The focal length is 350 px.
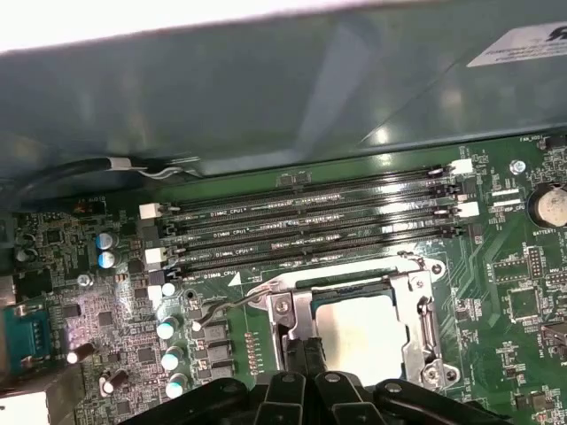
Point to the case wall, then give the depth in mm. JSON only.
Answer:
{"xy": [266, 97], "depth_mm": 86}

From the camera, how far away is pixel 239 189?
0.18 meters

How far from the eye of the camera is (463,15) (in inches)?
2.28

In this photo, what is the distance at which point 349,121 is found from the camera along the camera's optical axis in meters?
0.12

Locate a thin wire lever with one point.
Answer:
(221, 306)

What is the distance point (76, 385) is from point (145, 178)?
0.344 feet

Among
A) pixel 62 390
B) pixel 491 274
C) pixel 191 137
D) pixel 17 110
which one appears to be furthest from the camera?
pixel 491 274

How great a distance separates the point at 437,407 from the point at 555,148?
6.46 inches

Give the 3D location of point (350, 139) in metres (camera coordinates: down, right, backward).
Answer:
(-0.031, 0.028, -0.144)

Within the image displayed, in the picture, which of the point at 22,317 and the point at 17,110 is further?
the point at 22,317

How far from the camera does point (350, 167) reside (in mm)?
179

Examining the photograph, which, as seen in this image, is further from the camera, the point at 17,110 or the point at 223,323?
the point at 223,323

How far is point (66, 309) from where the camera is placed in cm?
17.1

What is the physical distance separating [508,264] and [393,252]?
6.4cm

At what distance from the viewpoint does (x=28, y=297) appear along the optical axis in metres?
0.15

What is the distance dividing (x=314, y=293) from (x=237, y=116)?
0.10 metres

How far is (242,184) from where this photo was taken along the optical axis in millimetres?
176

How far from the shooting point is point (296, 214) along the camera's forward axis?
0.580 ft

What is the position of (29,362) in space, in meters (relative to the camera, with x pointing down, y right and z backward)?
(0.069, -0.118, -0.162)
